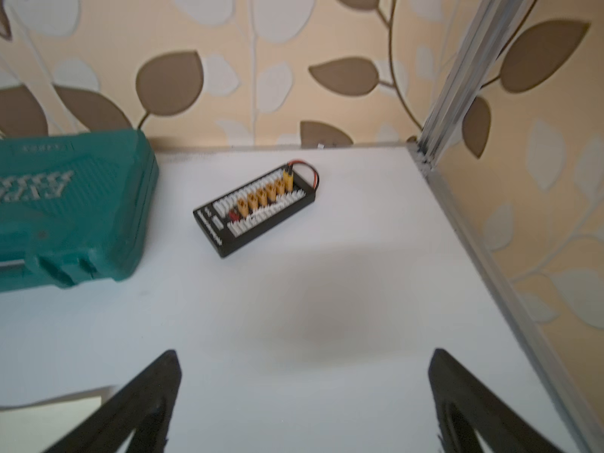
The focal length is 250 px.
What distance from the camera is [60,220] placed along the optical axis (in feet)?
0.76

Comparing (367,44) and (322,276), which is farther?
(367,44)

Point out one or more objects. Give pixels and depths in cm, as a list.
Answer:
- black connector board (256, 214): 29.8 cm
- green case (32, 211): 23.4 cm

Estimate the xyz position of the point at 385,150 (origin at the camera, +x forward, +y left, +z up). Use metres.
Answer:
(0.429, -0.141, 0.120)

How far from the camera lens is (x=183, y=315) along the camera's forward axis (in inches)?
9.60

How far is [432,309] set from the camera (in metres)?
0.27

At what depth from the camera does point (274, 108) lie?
38.5cm

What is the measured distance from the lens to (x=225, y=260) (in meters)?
0.28

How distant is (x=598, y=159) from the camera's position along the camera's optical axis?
23.7 cm

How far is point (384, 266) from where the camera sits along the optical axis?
291 millimetres

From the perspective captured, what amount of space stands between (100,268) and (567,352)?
1.530 feet

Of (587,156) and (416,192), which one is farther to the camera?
(416,192)

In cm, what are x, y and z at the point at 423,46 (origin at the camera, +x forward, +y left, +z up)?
(35.9, -17.2, 24.0)

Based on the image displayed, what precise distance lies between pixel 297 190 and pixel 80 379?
0.882ft

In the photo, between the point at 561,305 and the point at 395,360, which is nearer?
the point at 395,360

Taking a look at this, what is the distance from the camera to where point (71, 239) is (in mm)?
220

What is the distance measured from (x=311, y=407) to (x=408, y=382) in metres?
0.09

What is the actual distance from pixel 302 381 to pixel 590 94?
364mm
